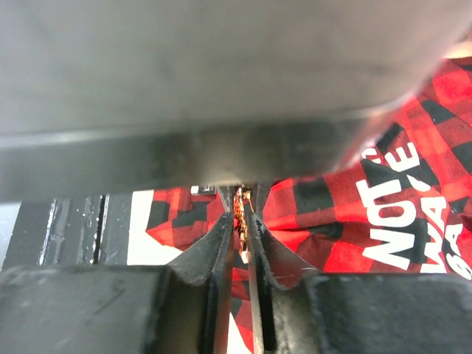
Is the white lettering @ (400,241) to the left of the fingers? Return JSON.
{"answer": false}
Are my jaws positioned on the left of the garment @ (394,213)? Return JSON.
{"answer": true}
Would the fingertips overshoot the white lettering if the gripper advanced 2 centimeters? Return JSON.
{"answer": false}
